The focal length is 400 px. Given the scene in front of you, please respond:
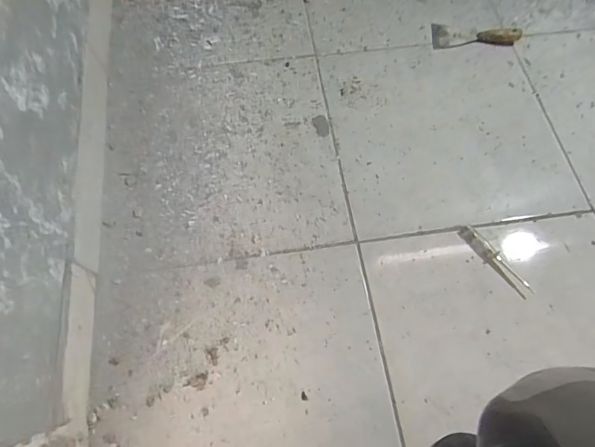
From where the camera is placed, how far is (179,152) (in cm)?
70.5

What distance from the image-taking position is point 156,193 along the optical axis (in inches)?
26.44

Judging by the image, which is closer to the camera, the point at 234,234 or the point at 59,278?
the point at 59,278

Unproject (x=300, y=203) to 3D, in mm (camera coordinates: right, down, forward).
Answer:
(5, -34, 671)

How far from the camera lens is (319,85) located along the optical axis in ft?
2.522

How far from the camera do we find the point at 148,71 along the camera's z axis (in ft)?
2.537

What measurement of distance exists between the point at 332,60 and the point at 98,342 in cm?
64.2

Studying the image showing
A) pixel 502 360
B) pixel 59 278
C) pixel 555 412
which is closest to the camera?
pixel 555 412

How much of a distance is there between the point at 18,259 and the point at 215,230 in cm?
27.4

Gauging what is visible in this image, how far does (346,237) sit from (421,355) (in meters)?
0.206

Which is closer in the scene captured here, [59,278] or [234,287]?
[59,278]

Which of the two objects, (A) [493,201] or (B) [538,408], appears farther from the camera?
(A) [493,201]

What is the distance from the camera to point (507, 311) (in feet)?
1.942

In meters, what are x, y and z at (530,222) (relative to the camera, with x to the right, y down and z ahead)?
(0.384, -0.002, 0.664)

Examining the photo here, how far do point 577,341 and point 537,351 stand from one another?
0.212 feet

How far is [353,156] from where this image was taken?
0.706 m

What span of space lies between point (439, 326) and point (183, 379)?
1.221 ft

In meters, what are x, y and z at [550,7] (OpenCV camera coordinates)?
(0.527, -0.449, 0.839)

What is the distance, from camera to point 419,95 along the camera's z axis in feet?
2.474

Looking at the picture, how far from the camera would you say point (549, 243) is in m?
0.635

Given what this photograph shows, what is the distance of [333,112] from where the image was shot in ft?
2.429

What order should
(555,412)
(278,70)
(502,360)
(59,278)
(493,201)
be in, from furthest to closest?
(278,70)
(493,201)
(502,360)
(59,278)
(555,412)

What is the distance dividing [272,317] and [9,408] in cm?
31.8
